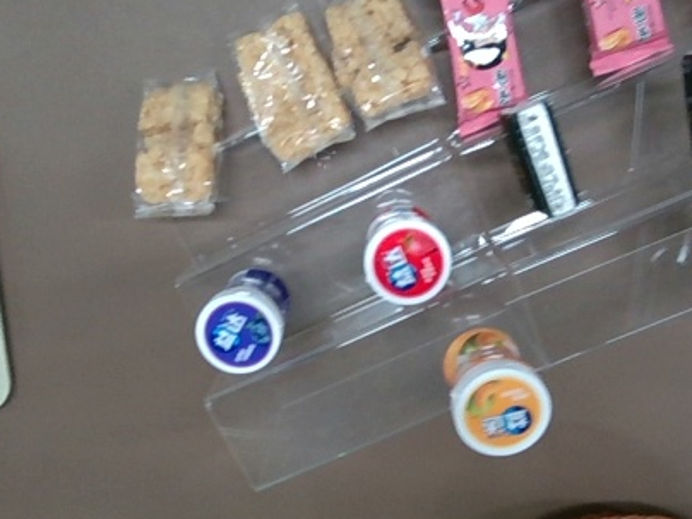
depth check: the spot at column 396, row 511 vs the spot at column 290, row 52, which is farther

The spot at column 396, row 511

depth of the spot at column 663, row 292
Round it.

58 centimeters

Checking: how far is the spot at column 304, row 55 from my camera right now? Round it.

53 centimeters

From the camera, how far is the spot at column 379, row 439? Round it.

61 centimeters

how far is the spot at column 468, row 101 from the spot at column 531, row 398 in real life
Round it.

24 centimeters

